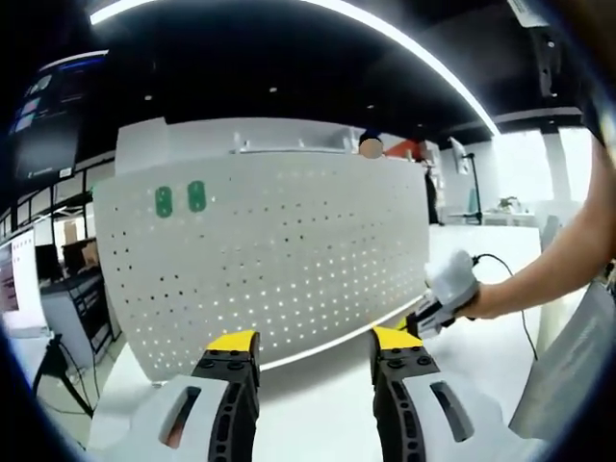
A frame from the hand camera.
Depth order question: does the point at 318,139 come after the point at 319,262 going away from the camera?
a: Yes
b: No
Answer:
a
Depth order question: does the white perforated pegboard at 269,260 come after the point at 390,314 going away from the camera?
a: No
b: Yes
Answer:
a
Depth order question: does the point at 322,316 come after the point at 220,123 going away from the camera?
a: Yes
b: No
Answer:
b
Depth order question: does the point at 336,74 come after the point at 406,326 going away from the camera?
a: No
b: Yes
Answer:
b
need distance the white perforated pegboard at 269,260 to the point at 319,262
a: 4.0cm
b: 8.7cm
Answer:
b
